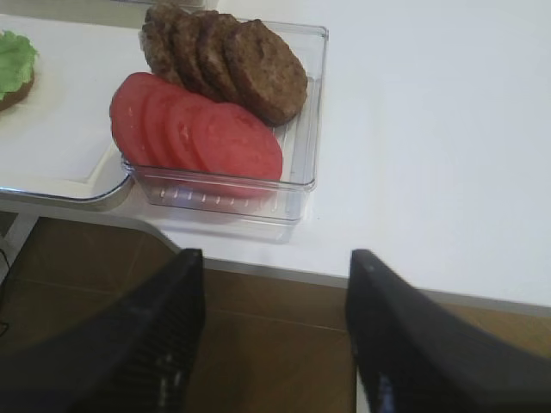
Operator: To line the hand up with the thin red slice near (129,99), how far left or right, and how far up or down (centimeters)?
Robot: Left 10.1cm; up 2.1cm
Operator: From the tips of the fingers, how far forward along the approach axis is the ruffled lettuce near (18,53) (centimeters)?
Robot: 30.2cm
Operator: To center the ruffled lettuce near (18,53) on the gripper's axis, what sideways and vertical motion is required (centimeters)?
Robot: Left 23.4cm; up 4.4cm
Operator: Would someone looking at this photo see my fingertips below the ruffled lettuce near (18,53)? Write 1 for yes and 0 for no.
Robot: 1
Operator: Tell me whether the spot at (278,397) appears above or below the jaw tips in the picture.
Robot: Below
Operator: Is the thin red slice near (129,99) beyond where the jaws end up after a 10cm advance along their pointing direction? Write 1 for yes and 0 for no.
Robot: 1
